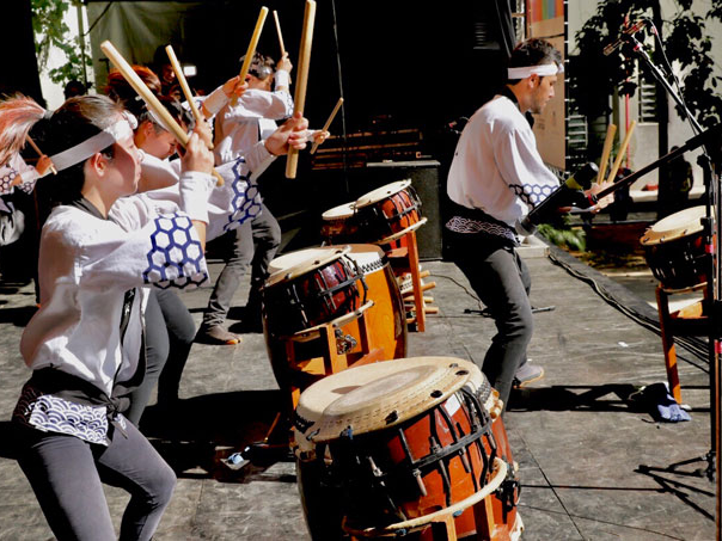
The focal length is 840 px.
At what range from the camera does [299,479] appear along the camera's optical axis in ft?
8.15

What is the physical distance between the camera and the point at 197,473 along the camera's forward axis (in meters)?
3.95

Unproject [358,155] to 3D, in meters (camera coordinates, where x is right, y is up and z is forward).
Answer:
(-0.03, 1.26, 9.24)

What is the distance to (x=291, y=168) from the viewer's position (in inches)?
118

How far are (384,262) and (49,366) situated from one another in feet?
7.91

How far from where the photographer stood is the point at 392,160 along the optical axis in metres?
9.04

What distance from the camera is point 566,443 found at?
13.4ft

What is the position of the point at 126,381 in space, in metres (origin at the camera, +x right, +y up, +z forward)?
(-0.69, -0.33, 2.45)

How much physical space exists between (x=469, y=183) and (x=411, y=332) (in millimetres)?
2391

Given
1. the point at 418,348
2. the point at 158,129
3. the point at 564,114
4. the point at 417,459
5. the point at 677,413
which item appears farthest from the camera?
the point at 564,114

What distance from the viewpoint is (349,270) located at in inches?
154

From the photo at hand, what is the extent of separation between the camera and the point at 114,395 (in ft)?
8.01

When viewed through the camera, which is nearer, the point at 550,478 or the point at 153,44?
the point at 550,478

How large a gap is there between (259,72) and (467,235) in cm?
261

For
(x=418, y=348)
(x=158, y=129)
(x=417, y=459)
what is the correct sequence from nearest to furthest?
(x=417, y=459) → (x=158, y=129) → (x=418, y=348)

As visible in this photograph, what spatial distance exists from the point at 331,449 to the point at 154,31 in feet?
30.1

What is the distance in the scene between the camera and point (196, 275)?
2.16 meters

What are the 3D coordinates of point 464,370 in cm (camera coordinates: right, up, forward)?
(31, -30, 252)

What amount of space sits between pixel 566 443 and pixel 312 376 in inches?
49.8

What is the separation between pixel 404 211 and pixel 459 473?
386 centimetres

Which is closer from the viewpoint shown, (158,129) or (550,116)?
(158,129)

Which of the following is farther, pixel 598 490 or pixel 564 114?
pixel 564 114

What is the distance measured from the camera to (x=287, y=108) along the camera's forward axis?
6.00m
